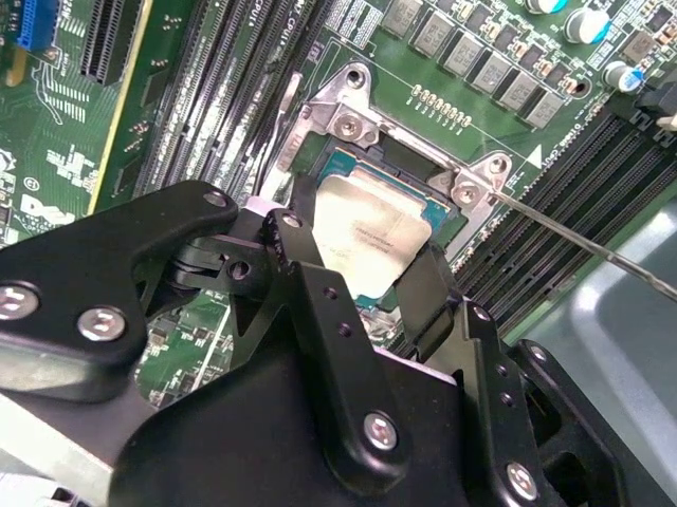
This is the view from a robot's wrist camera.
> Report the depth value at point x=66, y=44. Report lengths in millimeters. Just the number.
125
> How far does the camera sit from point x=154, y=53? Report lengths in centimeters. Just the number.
10.6
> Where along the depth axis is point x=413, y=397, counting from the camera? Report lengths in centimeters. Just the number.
8.1
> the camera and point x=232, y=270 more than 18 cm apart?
nope
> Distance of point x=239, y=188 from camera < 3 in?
nope
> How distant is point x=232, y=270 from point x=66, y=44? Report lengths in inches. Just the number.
3.5
